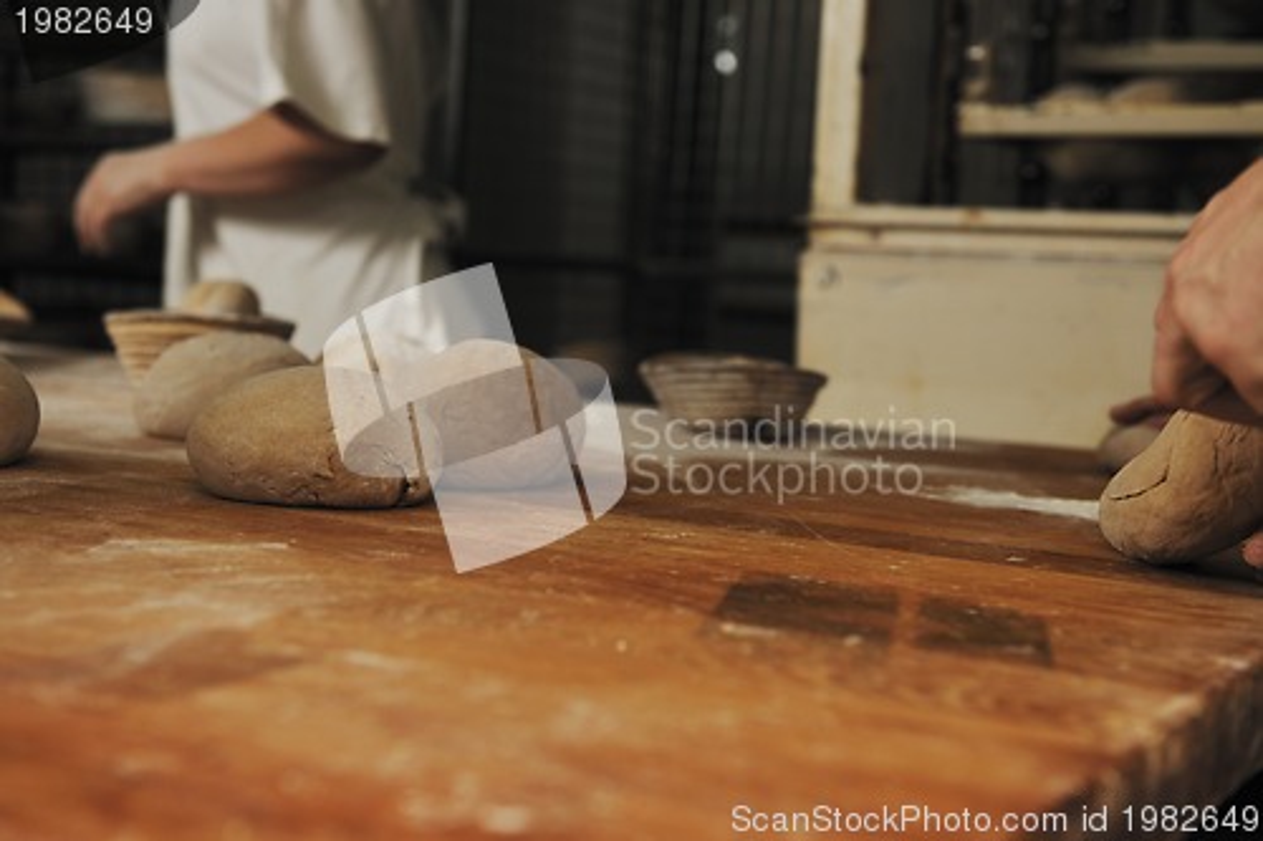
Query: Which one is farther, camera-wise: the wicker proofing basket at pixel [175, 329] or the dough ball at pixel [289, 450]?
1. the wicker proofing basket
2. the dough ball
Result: 1.
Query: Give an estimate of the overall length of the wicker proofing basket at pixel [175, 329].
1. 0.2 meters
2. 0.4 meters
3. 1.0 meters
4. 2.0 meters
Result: 1.
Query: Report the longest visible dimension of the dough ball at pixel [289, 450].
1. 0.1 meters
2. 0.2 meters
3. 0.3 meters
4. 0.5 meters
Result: 2.
